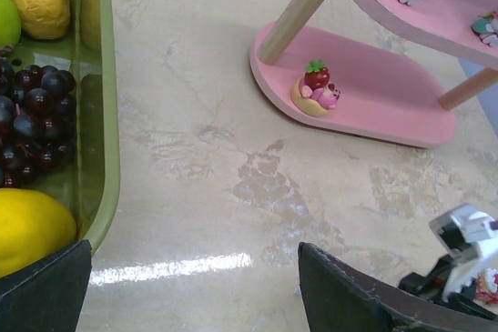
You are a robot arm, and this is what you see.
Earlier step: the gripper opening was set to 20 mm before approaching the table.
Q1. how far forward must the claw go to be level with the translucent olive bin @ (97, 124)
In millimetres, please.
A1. 102

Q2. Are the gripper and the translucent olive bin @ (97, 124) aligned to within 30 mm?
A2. no

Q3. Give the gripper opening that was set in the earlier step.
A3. 20 mm

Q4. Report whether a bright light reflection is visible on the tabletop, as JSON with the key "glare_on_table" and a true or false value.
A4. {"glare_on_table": true}

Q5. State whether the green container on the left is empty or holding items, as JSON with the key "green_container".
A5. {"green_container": "holding items"}

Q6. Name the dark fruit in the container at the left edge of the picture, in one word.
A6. Grapes

